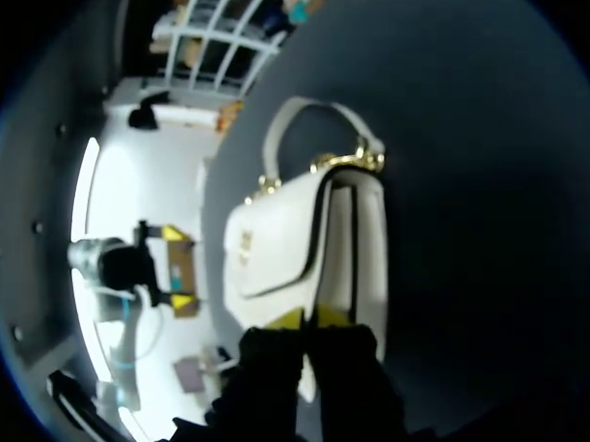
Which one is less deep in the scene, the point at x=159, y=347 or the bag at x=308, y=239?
The bag at x=308, y=239.
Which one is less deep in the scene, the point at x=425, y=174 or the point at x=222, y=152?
The point at x=425, y=174.
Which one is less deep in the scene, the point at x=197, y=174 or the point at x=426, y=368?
The point at x=426, y=368.
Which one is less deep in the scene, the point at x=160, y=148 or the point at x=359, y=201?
The point at x=359, y=201.
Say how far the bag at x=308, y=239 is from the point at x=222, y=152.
576 millimetres.
